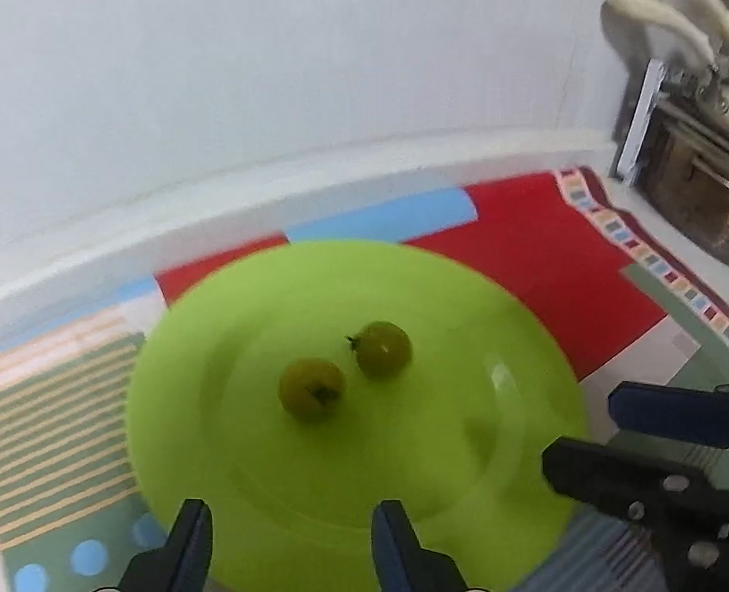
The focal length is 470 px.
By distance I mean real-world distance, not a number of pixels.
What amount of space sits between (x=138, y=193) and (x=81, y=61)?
0.09 metres

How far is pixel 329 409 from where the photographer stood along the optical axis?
0.683 ft

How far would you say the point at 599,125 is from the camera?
18.56 inches

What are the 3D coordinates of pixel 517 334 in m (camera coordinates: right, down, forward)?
(0.084, 0.018, 0.249)

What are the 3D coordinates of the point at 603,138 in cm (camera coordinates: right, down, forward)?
(27.9, -19.3, 48.2)

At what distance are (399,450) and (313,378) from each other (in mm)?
50

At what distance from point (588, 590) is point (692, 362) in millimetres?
202

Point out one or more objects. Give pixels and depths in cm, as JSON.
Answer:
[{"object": "patterned cloth", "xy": [566, 239], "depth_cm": 36.4}]

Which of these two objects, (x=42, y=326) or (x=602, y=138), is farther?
(x=602, y=138)

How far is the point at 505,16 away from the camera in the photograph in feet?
1.03

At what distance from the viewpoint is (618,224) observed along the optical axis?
0.41 metres

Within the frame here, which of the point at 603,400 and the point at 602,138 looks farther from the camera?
the point at 602,138

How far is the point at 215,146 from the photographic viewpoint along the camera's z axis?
0.845 ft

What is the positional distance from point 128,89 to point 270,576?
0.769 feet

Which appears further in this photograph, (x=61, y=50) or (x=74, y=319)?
(x=74, y=319)

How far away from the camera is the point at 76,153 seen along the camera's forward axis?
20.8 centimetres

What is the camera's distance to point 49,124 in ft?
0.62

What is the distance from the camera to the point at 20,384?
0.20m
